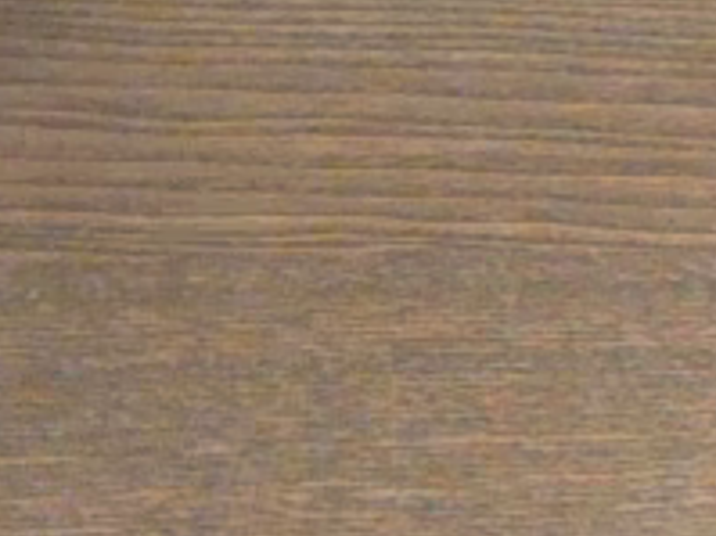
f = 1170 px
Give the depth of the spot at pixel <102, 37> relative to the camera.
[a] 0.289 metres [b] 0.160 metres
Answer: a
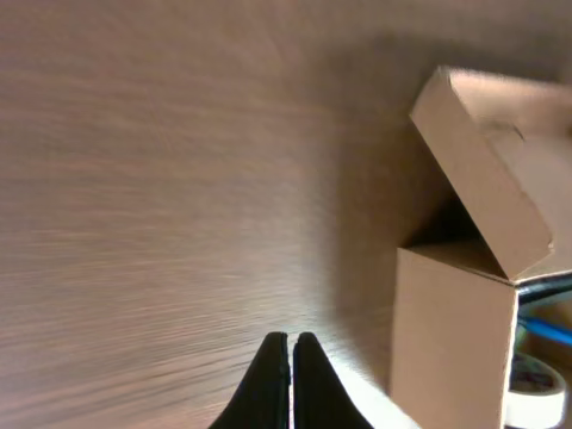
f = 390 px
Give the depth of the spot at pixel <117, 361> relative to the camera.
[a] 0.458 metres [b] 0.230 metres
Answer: b
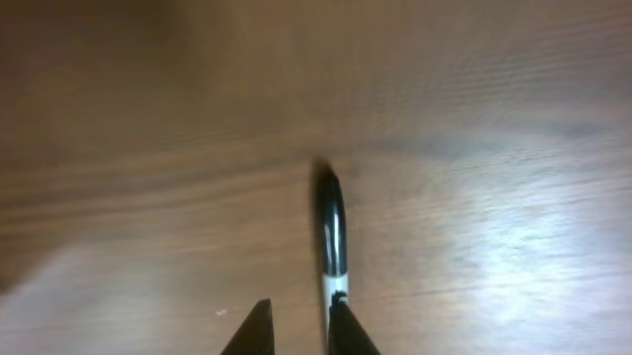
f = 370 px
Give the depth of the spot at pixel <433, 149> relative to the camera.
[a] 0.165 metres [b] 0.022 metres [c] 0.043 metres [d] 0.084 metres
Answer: a
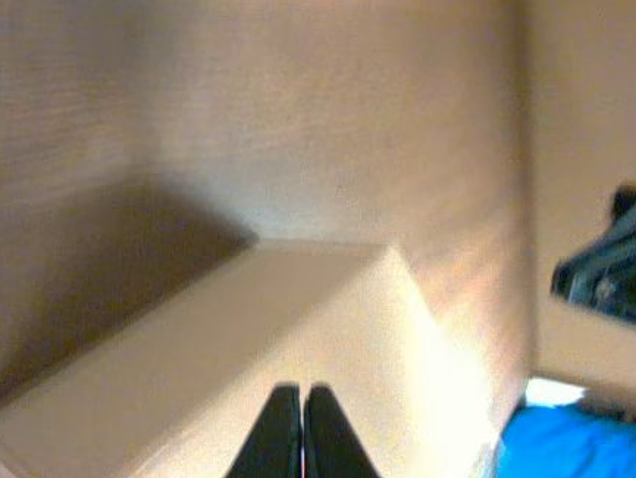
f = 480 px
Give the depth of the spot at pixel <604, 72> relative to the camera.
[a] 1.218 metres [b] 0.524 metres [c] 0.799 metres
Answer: c
